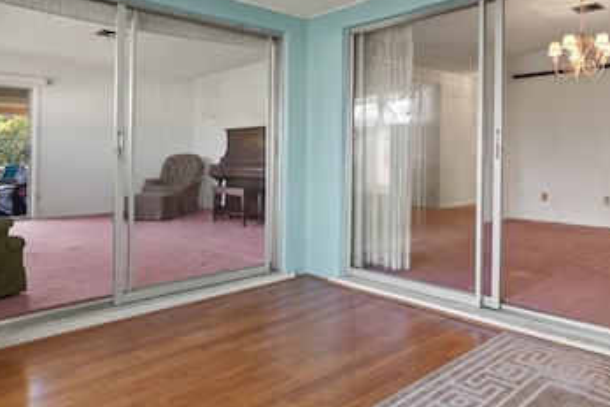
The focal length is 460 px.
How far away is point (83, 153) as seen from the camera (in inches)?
155

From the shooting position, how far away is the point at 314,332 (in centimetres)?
322

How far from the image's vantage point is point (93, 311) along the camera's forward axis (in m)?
3.72

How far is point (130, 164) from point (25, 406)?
1892 millimetres

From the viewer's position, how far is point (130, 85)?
3779 mm

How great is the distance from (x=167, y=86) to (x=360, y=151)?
1.81 metres

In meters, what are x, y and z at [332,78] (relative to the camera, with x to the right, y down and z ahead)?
(0.29, -1.24, 4.46)

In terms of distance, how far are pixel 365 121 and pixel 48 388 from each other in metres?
3.10

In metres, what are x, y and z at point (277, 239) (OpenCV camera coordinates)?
(-0.24, 0.34, 4.76)

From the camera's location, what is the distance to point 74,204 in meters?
4.04

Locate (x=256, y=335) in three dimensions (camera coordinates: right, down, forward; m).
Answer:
(-0.29, 0.85, 3.18)

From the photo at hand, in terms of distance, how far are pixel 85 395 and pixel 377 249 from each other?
2.67m

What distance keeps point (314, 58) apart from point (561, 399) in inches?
142

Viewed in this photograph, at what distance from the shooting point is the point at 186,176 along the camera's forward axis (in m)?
4.30

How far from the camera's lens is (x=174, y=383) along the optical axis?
2.59 meters

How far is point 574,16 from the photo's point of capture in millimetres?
4965

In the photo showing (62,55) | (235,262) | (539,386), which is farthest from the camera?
(235,262)

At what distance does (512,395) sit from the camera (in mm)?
2275

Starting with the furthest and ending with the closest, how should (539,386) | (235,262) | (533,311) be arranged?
(235,262) → (533,311) → (539,386)

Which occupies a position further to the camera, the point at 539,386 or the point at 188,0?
the point at 188,0

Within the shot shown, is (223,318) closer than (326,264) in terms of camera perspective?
Yes

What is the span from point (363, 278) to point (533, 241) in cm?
289

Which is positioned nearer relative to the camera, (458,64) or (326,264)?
(458,64)
